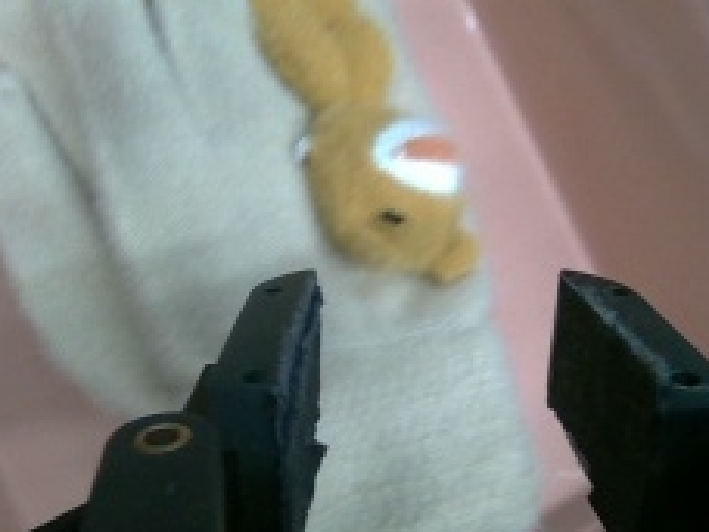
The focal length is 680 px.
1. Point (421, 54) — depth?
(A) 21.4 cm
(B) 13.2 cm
(A)
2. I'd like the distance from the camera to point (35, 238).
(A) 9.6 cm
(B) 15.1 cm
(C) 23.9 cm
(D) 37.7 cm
(B)
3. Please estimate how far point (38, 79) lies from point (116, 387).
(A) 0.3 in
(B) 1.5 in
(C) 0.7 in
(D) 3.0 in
(D)
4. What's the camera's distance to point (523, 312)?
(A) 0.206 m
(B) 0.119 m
(A)
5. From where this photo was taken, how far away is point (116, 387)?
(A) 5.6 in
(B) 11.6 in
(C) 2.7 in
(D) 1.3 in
(A)
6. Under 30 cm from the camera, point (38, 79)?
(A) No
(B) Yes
(B)
